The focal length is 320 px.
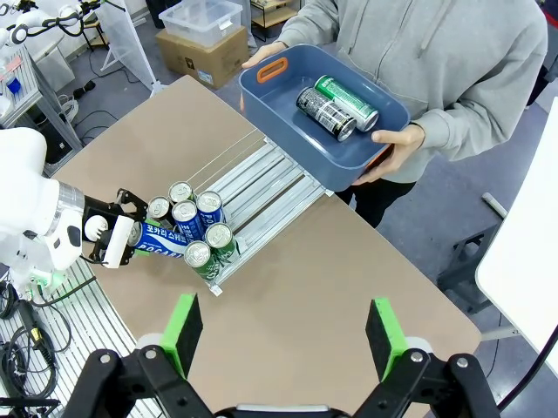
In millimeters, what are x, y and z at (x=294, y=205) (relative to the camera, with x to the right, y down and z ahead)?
(40, -25, 756)

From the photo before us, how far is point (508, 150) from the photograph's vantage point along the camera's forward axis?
191.8cm

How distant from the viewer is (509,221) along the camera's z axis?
0.73 m

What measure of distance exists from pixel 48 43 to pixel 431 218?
3406 mm

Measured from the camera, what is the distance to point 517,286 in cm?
65.3

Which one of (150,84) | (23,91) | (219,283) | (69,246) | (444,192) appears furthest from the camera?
(150,84)

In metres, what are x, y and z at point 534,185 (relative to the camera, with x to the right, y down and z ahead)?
(0.839, -0.099, 0.778)

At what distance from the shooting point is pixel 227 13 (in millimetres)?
1704

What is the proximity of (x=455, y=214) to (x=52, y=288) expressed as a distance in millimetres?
2052

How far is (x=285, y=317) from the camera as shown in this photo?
65.6cm

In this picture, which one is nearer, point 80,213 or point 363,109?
point 80,213

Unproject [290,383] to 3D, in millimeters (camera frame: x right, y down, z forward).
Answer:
(27, 354, 596)

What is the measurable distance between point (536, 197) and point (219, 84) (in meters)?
2.04

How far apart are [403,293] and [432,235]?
1.19 meters

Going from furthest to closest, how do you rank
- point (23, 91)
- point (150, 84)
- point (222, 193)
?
point (150, 84), point (23, 91), point (222, 193)

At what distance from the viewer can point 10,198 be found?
0.31 metres

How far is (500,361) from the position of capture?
1329mm

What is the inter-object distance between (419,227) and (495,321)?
0.76m

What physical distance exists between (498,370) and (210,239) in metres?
1.77

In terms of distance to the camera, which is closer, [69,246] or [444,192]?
[69,246]

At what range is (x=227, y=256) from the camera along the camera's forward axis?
0.63 metres

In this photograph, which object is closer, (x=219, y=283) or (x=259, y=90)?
(x=259, y=90)

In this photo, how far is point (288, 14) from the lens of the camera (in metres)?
2.28
